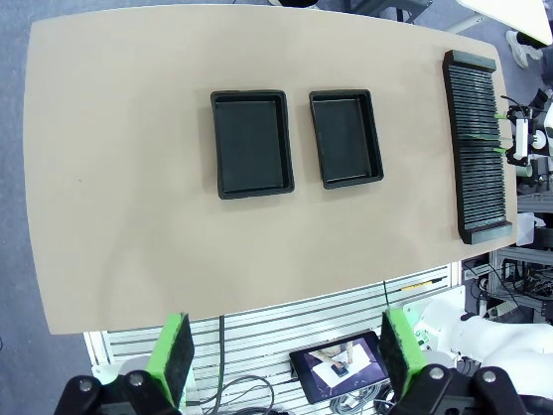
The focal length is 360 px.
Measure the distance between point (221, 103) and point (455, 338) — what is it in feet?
2.622

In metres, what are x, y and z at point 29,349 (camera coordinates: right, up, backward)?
(-1.120, -0.638, -1.246)

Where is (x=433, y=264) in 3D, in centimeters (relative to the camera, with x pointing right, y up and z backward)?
(37.5, -13.7, -79.2)

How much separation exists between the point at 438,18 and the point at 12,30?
237.9cm

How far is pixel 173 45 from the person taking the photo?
59.8 centimetres

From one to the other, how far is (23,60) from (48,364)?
1.358 meters

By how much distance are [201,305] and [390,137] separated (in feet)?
1.714

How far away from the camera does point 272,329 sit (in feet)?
2.710

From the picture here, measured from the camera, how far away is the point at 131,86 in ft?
1.902

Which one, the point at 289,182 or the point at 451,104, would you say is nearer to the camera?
the point at 289,182

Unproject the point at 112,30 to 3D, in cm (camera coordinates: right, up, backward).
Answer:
(-30.7, 32.9, -56.0)

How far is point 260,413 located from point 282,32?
0.897m

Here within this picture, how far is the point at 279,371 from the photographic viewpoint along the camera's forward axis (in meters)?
0.836

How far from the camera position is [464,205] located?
2.594 feet

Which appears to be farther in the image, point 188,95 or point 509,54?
point 509,54

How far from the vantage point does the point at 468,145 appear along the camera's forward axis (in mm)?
791

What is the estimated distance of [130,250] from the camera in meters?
0.594

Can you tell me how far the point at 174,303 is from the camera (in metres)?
0.620

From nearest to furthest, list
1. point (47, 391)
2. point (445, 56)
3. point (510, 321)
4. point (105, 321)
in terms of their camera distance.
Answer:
point (105, 321), point (445, 56), point (47, 391), point (510, 321)

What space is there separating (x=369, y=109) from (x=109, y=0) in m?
1.331

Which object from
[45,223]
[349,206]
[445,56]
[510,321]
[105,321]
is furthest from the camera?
[510,321]

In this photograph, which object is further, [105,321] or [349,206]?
[349,206]

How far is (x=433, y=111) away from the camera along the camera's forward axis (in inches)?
30.61
